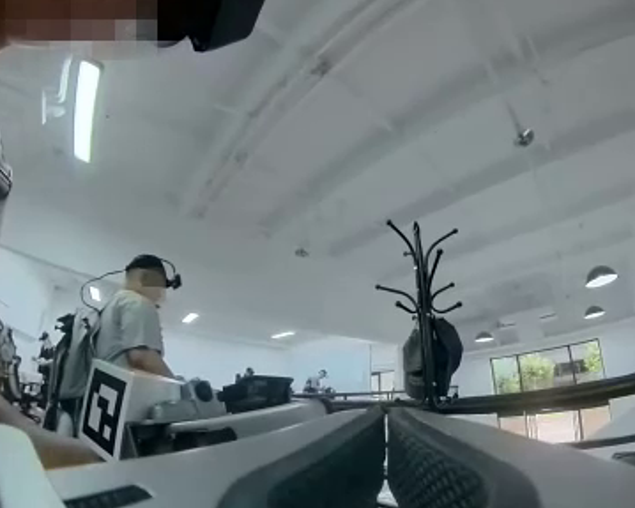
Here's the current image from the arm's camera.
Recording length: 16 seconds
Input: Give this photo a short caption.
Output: Gripper view of a bright indoor workspace
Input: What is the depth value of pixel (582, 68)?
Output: 5.8 feet
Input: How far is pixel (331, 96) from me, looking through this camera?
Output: 9.5 feet
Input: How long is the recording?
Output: The recording is 16 seconds long.
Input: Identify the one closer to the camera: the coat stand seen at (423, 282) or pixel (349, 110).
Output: the coat stand seen at (423, 282)
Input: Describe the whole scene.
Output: The camera looks up from between gripper fingers into a large white room with ceiling beams and bright lights. On the left, a person in a cap and head-mounted gear stands near a black-and-white square marker. A black stand with branching hooks and a dark item hanging on it is right of centre, and windows show greenery on the right.
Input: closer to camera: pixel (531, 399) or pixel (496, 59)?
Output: pixel (531, 399)
